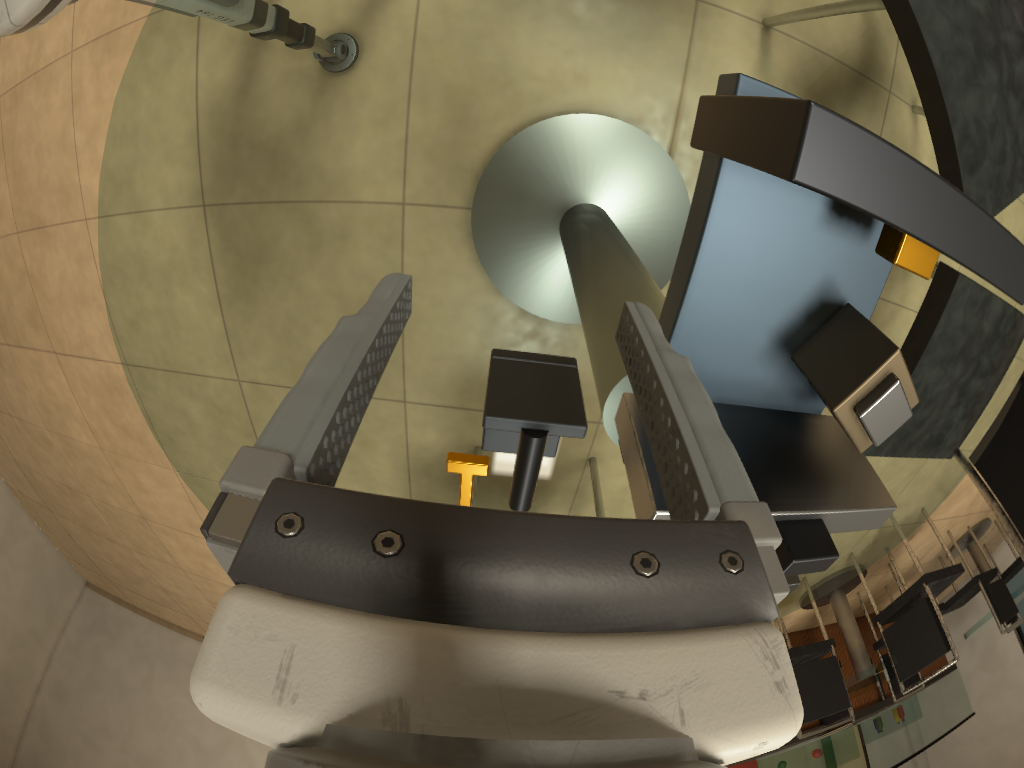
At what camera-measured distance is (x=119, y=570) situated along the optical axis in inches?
102.80

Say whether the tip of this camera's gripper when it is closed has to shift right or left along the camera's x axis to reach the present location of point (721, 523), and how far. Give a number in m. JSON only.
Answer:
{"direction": "right", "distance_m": 0.033}

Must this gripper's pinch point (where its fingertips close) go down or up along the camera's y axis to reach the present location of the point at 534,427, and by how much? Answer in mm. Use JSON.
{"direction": "down", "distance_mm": 54}

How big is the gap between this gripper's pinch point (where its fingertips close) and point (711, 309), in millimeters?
148

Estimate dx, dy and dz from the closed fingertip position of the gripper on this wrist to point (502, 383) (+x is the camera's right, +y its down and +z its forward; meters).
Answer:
(-0.008, 0.030, 0.104)

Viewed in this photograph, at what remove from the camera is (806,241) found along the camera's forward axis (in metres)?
0.217

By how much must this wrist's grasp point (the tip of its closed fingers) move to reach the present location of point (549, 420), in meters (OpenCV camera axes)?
(0.019, 0.051, 0.080)

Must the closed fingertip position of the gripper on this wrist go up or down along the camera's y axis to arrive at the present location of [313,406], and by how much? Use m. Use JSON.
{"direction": "down", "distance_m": 0.035}

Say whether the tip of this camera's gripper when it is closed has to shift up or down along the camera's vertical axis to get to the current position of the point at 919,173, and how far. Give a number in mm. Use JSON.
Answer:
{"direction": "up", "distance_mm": 48}

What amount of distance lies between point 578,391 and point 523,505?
0.081 metres

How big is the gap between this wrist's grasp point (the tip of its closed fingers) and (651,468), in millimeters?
124

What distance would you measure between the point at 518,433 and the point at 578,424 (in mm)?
94

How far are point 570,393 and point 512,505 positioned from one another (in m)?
0.082

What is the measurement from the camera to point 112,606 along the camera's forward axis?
3113 mm

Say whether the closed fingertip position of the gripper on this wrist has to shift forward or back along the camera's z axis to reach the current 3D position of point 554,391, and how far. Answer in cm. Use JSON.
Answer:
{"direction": "forward", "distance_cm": 10.3}

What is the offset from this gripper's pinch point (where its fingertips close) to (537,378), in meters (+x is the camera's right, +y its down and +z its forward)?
(0.014, 0.027, 0.112)

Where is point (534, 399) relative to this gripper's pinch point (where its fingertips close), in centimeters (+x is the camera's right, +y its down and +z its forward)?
(1.1, 3.9, 9.4)

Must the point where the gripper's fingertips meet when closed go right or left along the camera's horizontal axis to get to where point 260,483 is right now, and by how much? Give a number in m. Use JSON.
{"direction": "left", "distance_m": 0.047}

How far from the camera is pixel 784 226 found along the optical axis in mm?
213

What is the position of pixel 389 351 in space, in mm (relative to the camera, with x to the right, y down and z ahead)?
(-40, -10, 137)
